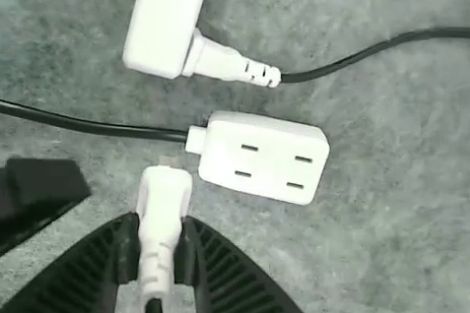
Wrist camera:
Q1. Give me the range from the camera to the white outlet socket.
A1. 18 cm

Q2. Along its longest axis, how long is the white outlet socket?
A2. 6 cm

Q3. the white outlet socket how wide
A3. 3 cm

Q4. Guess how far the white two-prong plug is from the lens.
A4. 12 cm

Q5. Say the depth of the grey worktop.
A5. 22 cm

